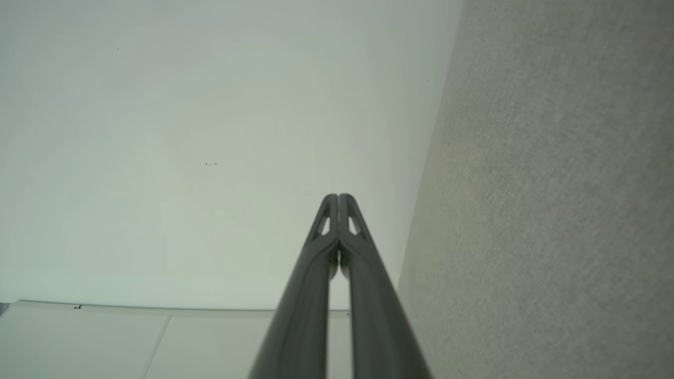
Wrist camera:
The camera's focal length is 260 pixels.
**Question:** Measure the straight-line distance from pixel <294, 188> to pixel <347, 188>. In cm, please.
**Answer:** 14.9 cm

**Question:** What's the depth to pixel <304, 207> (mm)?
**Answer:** 762 mm

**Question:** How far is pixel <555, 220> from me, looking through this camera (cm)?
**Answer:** 15.9 cm

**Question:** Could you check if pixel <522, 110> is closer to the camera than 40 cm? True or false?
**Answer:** true

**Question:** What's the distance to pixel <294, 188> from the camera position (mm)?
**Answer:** 726 mm

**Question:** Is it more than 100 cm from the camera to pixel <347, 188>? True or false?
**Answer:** false

